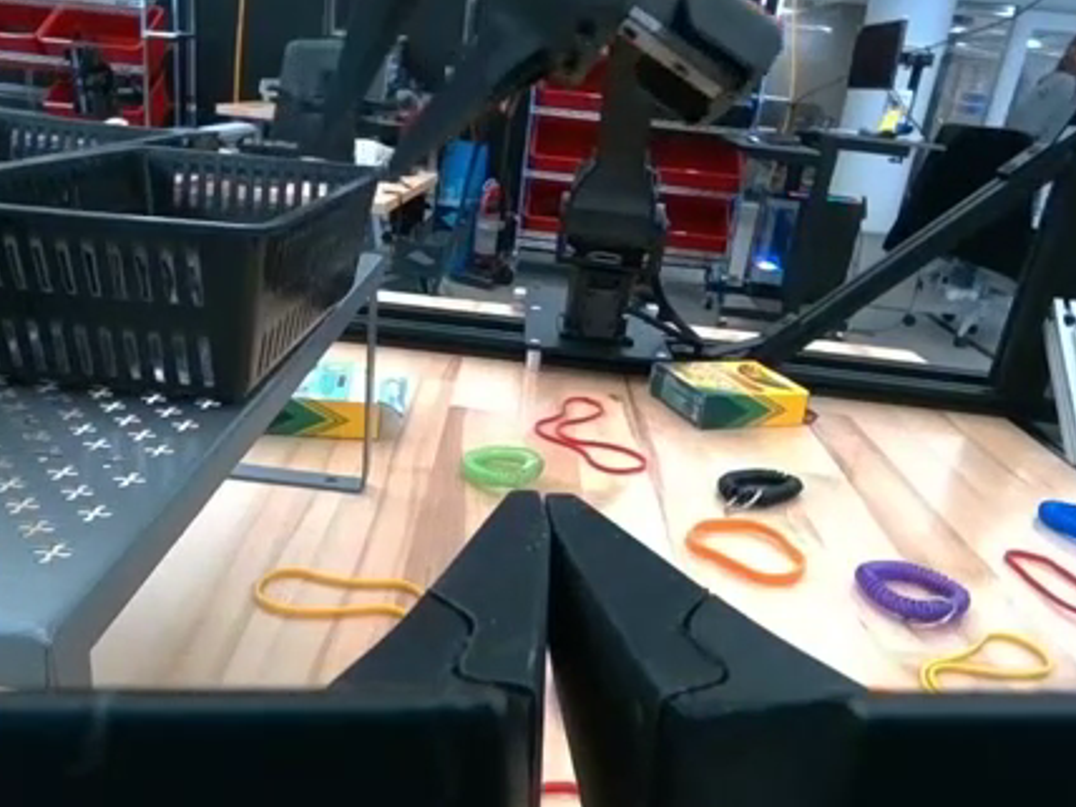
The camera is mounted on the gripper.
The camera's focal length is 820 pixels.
**Question:** Right or left? Which way must the purple coil be moved for it to appear horizontally centred in the photo?
**Answer:** left

**Question:** Relative to the purple coil, tell me if the yellow Crayola box at pixel <725, 395> is right or left in the image.
**Answer:** left

**Question:** Would a robot that picked up the purple coil and carried it to the yellow Crayola box at pixel <725, 395> need to move it farther from the camera or closer to the camera?
**Answer:** farther

